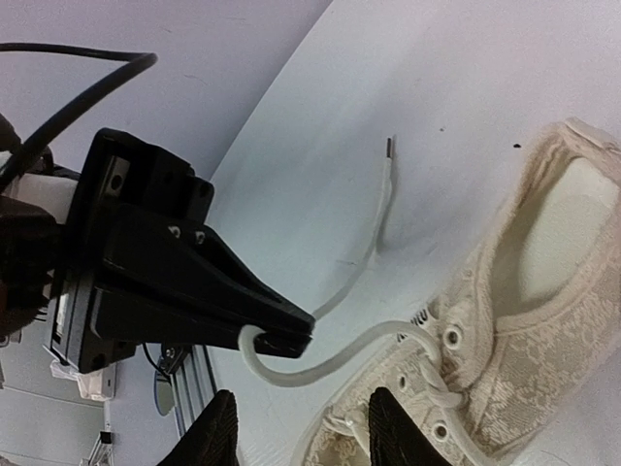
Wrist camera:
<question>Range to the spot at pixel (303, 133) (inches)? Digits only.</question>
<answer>14.2</answer>
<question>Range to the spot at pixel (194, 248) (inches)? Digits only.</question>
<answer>5.6</answer>
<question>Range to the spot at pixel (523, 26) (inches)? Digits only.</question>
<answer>7.0</answer>
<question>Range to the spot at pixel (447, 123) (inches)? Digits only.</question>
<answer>8.4</answer>
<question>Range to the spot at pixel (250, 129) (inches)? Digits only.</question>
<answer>18.9</answer>
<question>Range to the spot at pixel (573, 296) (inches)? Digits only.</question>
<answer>3.0</answer>
